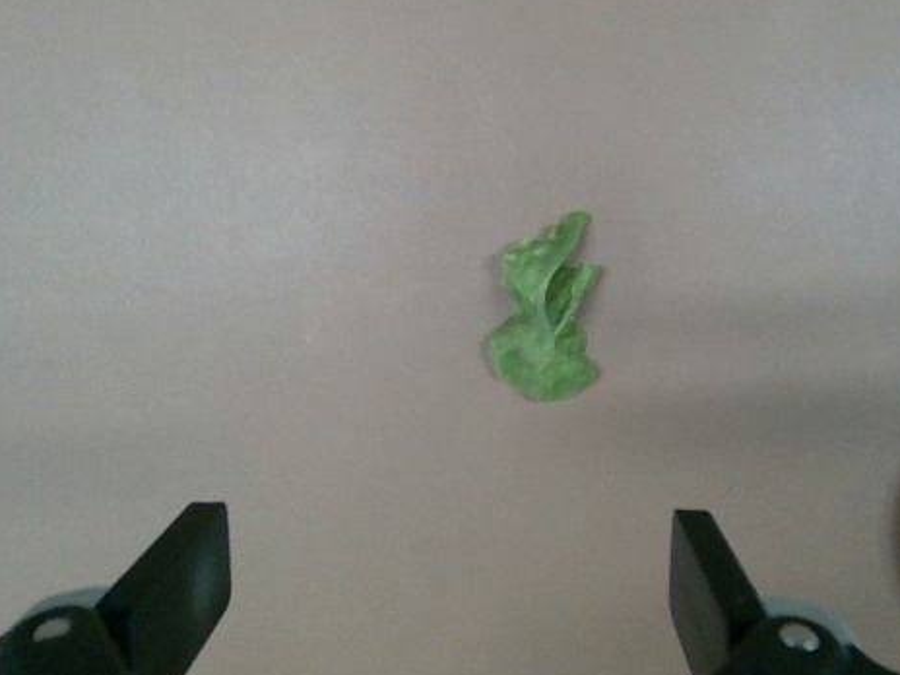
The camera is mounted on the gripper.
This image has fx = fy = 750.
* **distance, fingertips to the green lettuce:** 32.2 centimeters
